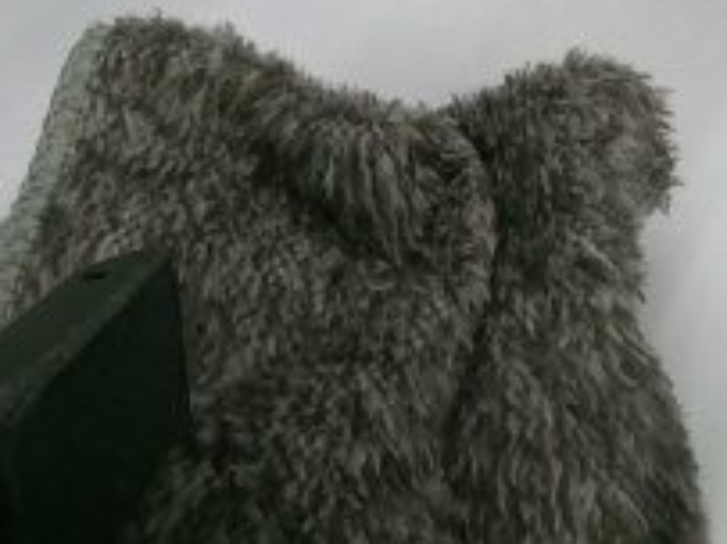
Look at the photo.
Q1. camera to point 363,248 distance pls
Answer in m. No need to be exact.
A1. 0.13 m.

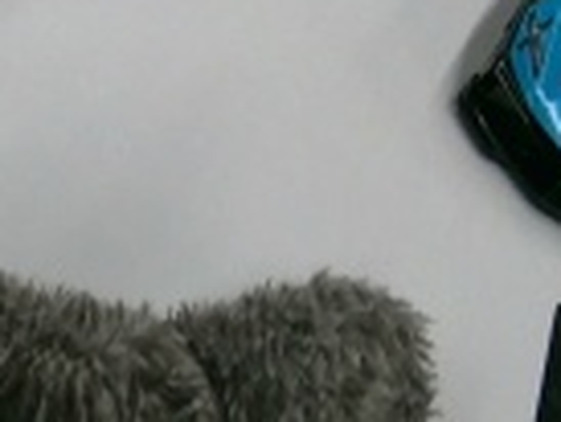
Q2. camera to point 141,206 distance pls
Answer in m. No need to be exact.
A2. 0.18 m.

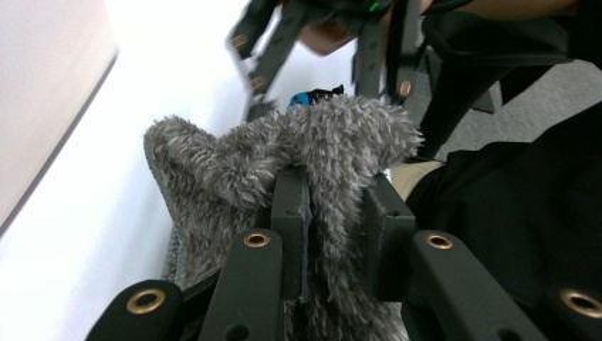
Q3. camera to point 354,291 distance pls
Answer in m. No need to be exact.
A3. 0.08 m.

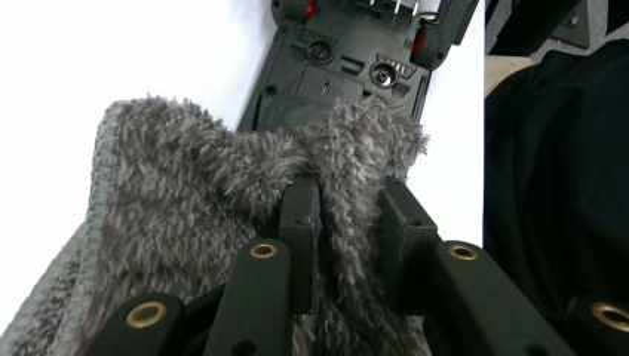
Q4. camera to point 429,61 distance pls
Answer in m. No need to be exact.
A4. 0.14 m.

